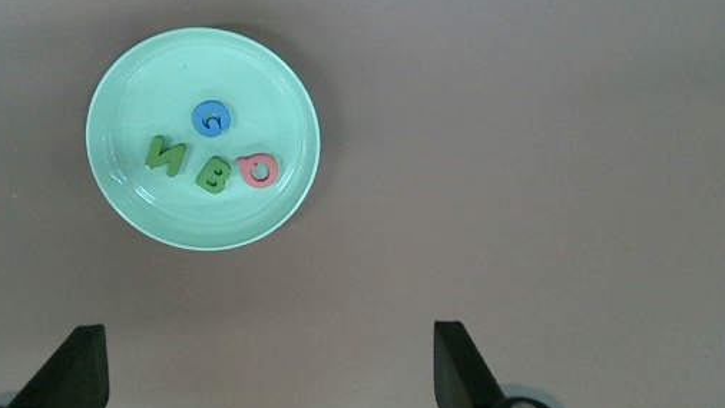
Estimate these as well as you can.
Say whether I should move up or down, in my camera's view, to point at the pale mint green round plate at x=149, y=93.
up
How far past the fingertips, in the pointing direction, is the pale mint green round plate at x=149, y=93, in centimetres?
32.6
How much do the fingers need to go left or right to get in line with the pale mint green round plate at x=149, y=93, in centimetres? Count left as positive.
12.2
